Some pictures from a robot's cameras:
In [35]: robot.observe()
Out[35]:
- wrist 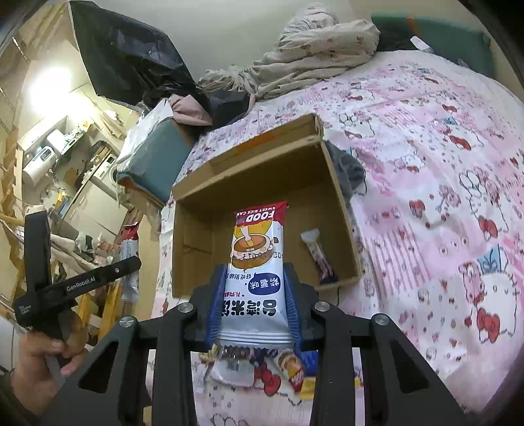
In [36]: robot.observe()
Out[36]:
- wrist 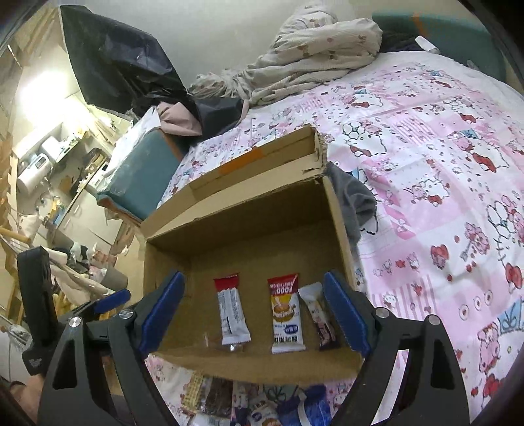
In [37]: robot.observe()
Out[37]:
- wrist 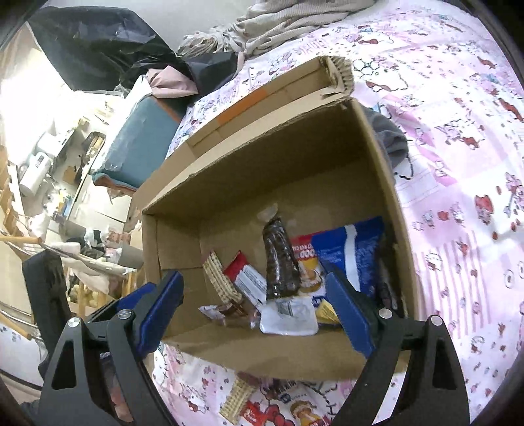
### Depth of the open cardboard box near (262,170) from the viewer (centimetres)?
19.9 centimeters

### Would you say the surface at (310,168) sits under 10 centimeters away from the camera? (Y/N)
N

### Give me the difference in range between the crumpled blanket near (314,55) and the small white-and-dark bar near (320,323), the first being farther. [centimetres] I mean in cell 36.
41.2 centimeters

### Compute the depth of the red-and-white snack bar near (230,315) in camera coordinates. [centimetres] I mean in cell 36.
27.0 centimeters

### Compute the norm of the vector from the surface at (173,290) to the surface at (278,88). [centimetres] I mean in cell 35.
92.4 centimeters

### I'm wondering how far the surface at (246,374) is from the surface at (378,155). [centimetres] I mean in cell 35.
45.2 centimeters

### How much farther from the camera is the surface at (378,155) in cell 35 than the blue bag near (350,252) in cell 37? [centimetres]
18.1 centimeters

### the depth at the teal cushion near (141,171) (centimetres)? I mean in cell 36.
63.1 centimeters

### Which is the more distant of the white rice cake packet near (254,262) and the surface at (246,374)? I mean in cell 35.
The surface at (246,374)

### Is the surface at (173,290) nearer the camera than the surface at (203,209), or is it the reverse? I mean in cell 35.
The surface at (173,290)

